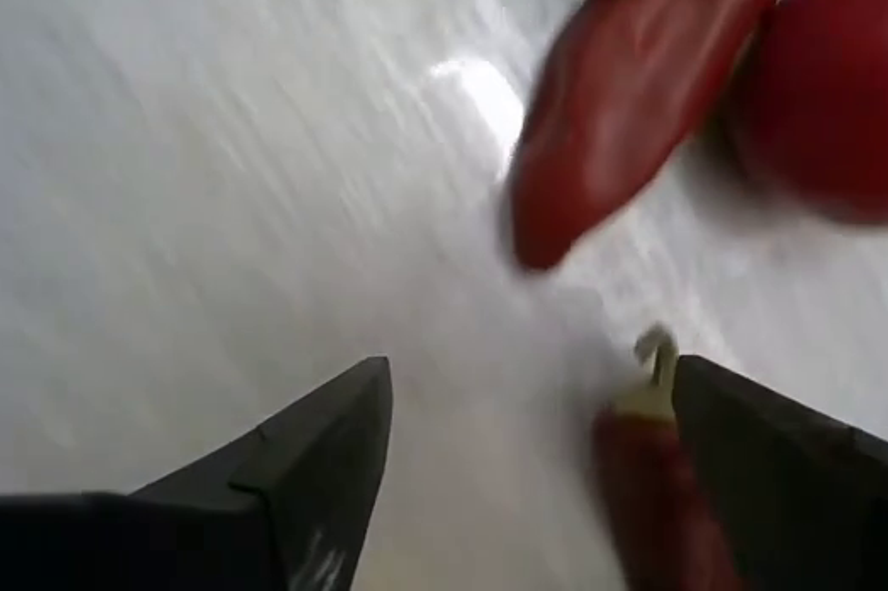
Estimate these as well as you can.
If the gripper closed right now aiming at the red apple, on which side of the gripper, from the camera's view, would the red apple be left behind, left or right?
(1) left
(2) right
(2)
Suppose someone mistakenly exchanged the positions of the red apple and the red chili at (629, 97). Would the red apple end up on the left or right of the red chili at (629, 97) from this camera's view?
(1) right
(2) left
(2)
